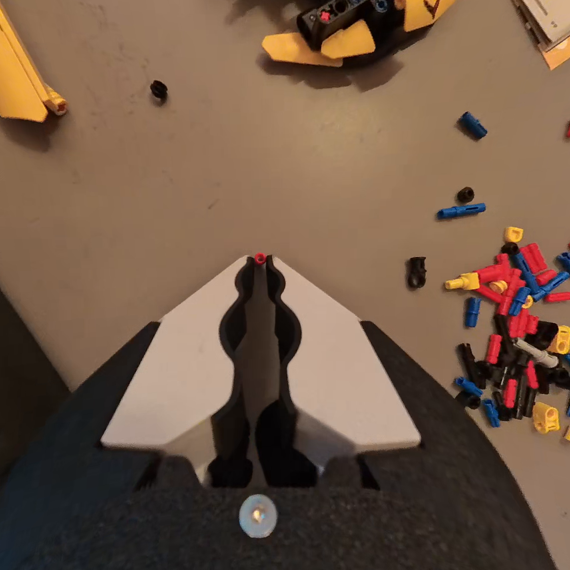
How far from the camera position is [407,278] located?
6.83 inches

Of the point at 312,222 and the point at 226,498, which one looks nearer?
the point at 226,498

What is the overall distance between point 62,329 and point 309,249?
0.124m

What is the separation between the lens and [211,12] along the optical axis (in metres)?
0.154

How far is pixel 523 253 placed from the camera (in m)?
0.181

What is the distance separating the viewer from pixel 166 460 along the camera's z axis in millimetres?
58

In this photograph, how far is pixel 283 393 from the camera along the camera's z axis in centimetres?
7.4

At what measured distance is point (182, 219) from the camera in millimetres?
152

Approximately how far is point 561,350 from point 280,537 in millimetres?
201

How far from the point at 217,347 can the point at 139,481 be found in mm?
36

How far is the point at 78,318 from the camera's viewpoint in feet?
0.472

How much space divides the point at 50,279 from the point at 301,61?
15.5cm

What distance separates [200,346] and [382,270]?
0.116m

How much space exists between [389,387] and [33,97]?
169 millimetres

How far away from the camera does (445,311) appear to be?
17.7cm

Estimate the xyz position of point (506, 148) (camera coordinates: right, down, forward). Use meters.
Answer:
(0.117, -0.072, 0.182)

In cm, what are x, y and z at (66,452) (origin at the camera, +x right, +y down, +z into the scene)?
(-4.2, 3.2, 5.8)

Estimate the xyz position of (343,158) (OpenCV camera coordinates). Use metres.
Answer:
(0.029, -0.063, 0.166)

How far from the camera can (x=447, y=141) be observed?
0.176 metres
